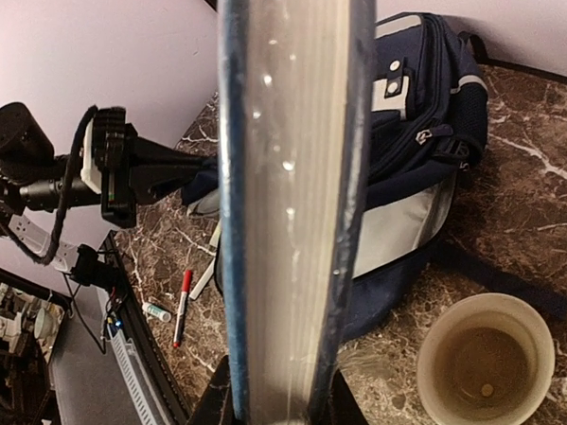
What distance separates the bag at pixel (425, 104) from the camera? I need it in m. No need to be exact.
0.32 meters.
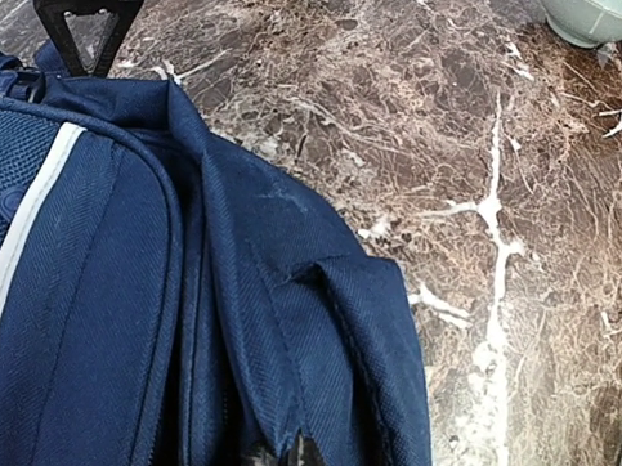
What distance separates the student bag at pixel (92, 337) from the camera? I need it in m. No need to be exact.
0.11 meters.
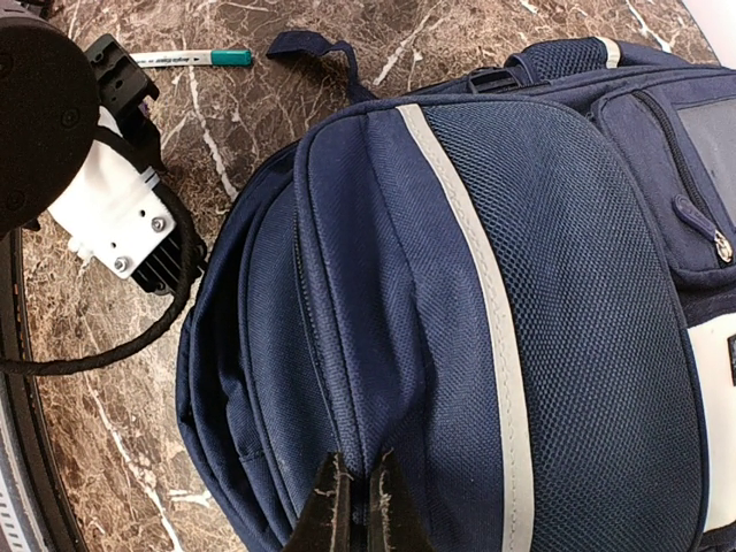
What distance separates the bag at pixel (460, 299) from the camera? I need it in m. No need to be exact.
0.12 meters.
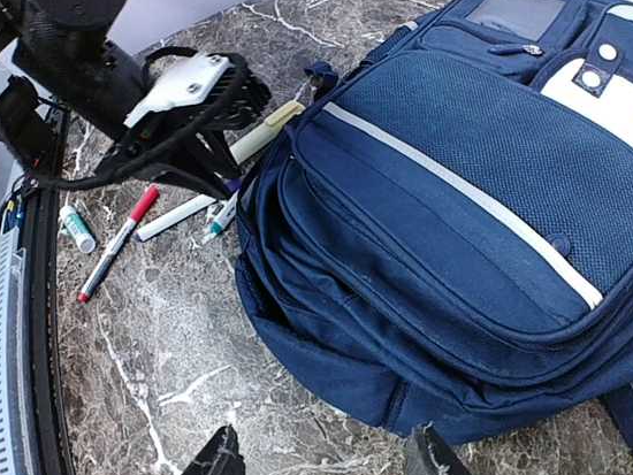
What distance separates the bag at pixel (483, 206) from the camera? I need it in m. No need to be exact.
0.21 meters.
